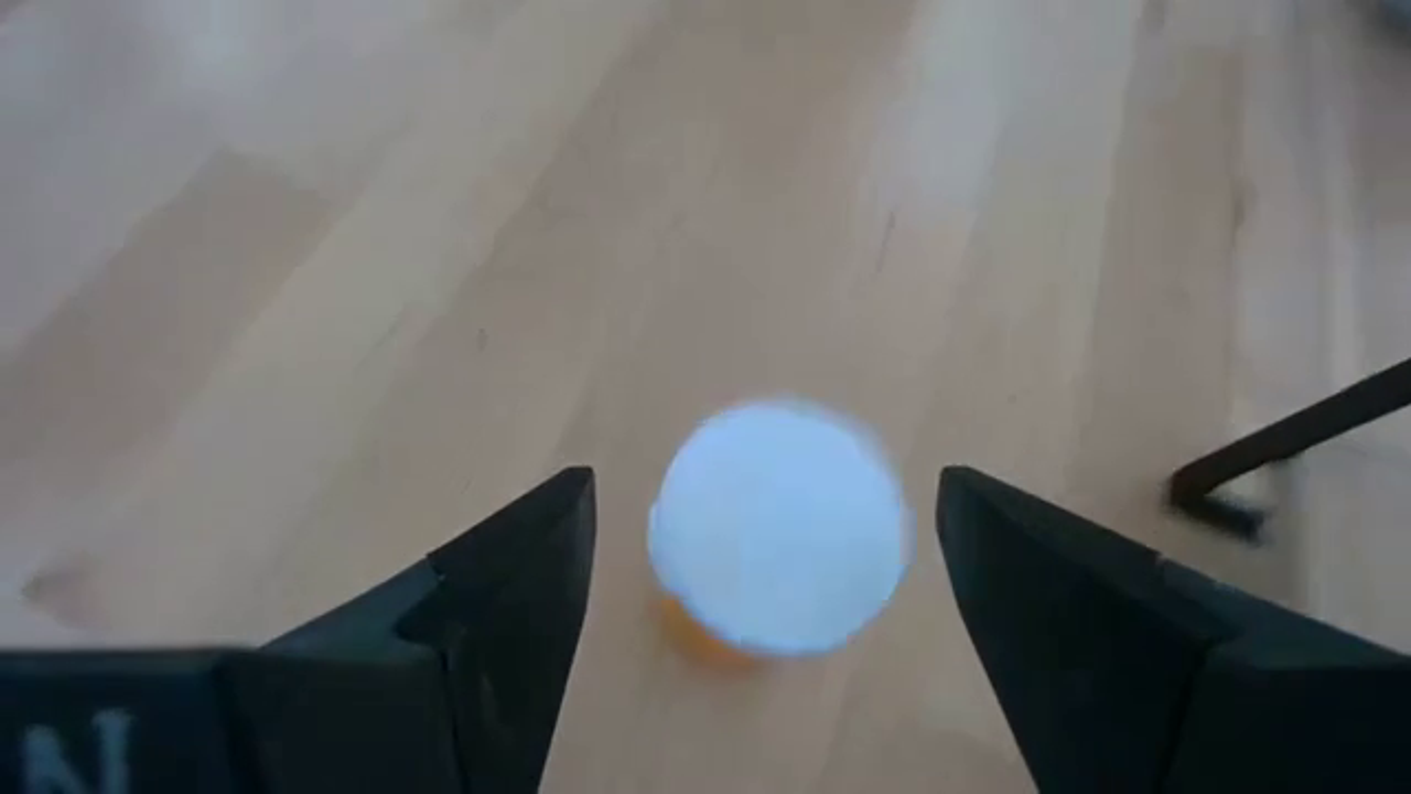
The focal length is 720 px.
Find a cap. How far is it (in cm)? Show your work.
Pixel: (779, 523)
Edges: (649, 545), (909, 512)
Span in the image = √((909 − 649)² + (545 − 512)²) = 262 px
True span ≈ 4.7 cm
Distance = focal length × true span ÷ span in the image = 720 × 4.7 ÷ 262 = 12.9 cm
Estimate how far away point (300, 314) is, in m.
0.203
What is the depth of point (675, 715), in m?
0.168
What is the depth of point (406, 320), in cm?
20.6
